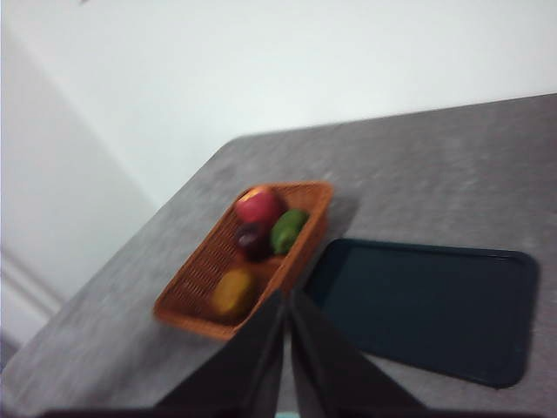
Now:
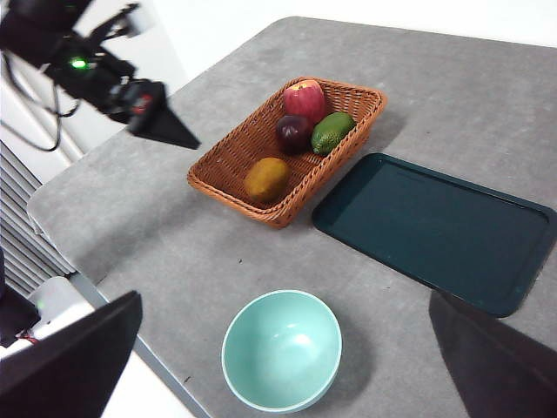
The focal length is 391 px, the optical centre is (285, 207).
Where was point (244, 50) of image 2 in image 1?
[200, 174]
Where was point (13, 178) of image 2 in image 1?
out of view
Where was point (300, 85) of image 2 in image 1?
[251, 194]
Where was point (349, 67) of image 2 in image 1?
[297, 166]
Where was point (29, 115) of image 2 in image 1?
[3, 286]
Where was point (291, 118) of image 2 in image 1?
[248, 227]
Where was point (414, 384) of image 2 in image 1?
out of view
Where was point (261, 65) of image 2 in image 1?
[217, 185]
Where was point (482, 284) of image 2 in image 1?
[478, 350]
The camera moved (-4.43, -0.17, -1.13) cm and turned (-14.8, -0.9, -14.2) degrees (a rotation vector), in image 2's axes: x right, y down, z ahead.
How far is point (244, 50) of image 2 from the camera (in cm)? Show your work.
Match in image 1: (200, 174)
Lens distortion: small
With the camera's turn undone = (200, 174) rotated by (14.8, 0.9, 14.2) degrees = (225, 48)
Disparity in x = 225 − 244 = -19 px
Pixels from centre = 225 − 285 = -60 px
Depth = (focal length × move right − pixels from centre × move ahead) ÷ disparity = (391 × (-4.43) − (-60) × (-1.13)) ÷ (-19) = (-1732.13 − 67.8) ÷ (-19) = -1799.93 ÷ (-19) = 94.7 cm
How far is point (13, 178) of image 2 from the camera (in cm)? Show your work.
Match in image 1: out of view, so can't triangulate
Estimated depth ≈ 131.1 cm
